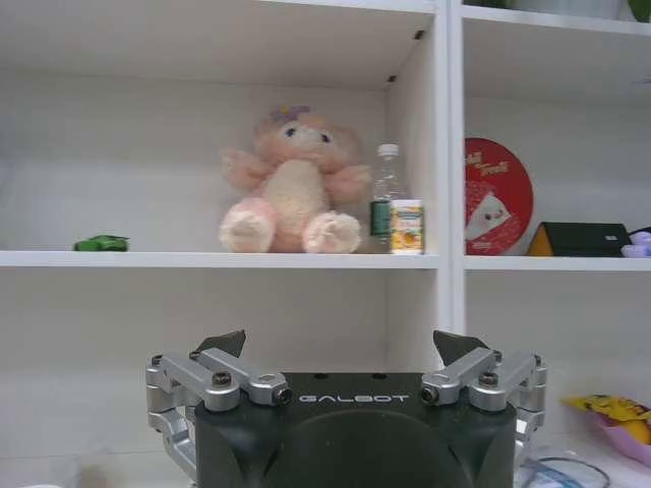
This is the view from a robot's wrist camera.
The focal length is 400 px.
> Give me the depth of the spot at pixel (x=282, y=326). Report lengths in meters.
approx. 0.730 meters
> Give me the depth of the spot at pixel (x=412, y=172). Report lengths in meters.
approx. 0.620 meters
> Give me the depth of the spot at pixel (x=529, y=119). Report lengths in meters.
approx. 0.807 meters
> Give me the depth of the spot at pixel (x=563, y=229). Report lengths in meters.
approx. 0.711 meters
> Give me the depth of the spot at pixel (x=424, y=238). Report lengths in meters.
approx. 0.567 meters
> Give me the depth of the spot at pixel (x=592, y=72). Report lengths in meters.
approx. 0.686 meters
